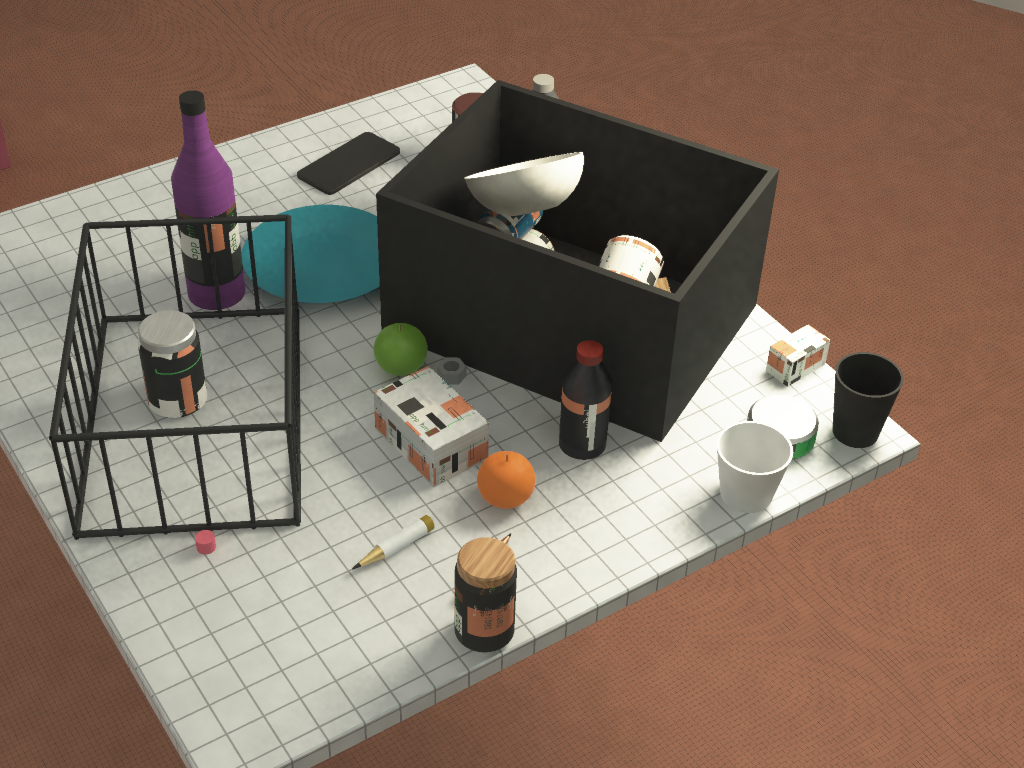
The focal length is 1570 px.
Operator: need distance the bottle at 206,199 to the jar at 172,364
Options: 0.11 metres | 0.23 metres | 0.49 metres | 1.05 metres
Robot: 0.23 metres
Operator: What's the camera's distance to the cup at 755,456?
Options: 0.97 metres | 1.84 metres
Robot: 1.84 metres
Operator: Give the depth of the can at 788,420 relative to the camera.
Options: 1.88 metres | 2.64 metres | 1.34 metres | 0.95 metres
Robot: 1.88 metres
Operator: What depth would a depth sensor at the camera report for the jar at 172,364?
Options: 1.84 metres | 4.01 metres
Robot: 1.84 metres
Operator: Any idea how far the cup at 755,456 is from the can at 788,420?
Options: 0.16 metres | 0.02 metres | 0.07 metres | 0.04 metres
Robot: 0.07 metres
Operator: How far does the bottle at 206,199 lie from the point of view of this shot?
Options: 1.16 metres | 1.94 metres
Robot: 1.94 metres
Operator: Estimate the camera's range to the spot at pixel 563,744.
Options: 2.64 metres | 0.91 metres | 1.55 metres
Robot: 2.64 metres
